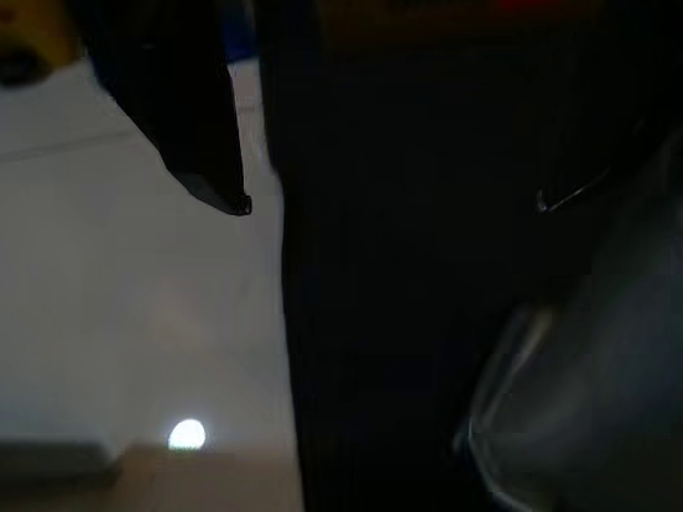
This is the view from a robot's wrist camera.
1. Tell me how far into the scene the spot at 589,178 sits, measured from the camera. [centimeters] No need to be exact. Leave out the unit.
9
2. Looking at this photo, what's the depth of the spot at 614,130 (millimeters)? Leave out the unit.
80
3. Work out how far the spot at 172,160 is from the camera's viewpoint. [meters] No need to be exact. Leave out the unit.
0.08
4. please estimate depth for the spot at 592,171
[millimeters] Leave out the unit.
88
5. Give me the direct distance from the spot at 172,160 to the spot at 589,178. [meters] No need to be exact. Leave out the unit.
0.07
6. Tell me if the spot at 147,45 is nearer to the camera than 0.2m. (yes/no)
yes
